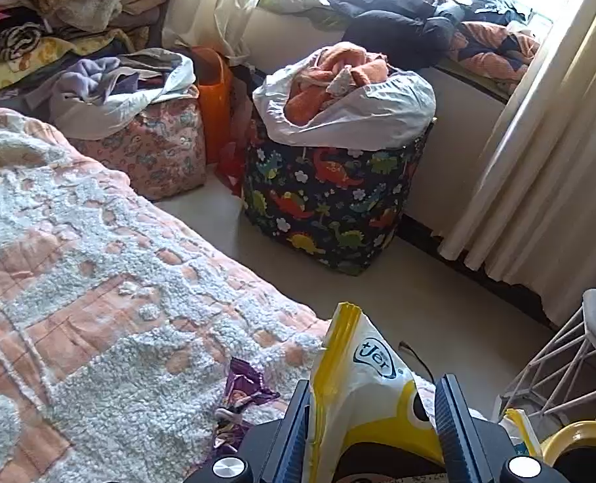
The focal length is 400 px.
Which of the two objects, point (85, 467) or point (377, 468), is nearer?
point (377, 468)

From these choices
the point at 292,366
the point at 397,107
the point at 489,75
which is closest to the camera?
the point at 292,366

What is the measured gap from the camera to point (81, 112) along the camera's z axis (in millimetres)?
1000

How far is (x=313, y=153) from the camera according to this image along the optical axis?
3.406 ft

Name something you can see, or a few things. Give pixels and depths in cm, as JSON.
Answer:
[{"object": "yellow wrapper", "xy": [364, 398], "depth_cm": 10.1}]

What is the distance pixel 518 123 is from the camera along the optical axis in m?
0.994

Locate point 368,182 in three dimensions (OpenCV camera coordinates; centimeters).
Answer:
(18.3, -15.8, 105.0)

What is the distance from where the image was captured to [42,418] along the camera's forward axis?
201 millimetres

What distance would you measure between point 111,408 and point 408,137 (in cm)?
95.0

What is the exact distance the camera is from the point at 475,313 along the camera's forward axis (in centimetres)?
126.0

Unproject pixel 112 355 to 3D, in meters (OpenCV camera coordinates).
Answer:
(-0.132, 0.073, 0.252)

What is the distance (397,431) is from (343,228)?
1050 millimetres

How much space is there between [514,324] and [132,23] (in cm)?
186.2

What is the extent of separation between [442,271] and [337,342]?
4.545 ft

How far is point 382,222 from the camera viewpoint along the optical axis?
1.173 metres

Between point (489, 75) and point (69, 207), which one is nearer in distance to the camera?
point (69, 207)

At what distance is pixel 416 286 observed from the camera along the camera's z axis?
1295 millimetres

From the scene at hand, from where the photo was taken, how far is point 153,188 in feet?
4.184
